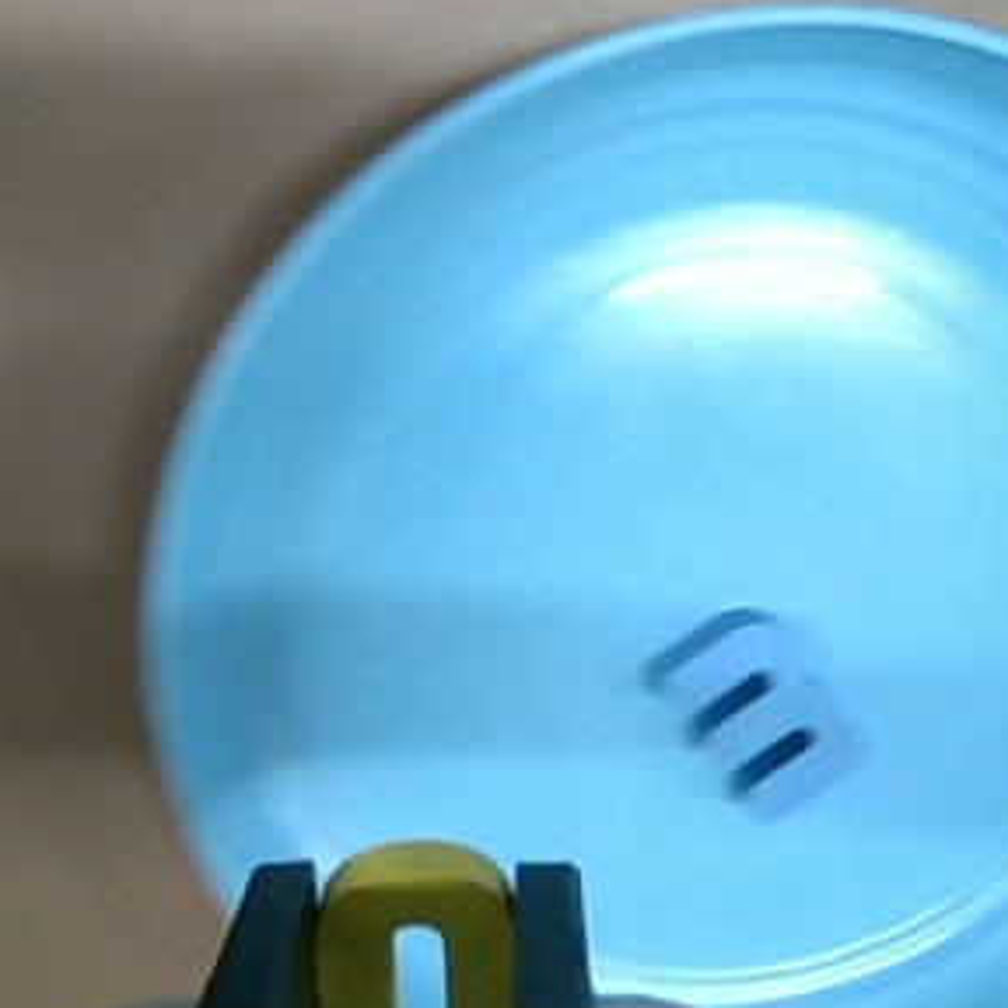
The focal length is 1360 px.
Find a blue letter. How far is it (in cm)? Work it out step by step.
Location: (757, 708)
Edge pixels: (698, 754), (817, 667)
Size in pixels = √((817 - 698)² + (754 - 667)²) = 147 px
Real size ≈ 2.6 cm
Distance from the camera = focal length · real size / size in pixels = 1360 · 2.6 / 147 = 24.1 cm
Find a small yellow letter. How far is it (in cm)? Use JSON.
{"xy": [414, 883], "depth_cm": 14.6}
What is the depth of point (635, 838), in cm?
24.4
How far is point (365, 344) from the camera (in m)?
0.209
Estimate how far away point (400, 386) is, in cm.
21.7
